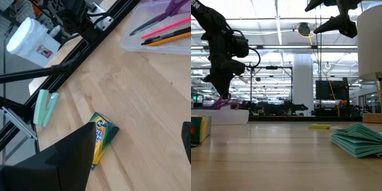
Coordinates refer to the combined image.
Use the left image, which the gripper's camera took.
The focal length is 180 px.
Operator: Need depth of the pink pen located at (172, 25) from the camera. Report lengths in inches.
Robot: 16.3 inches
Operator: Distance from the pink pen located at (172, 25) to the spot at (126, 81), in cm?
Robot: 17.4 centimeters
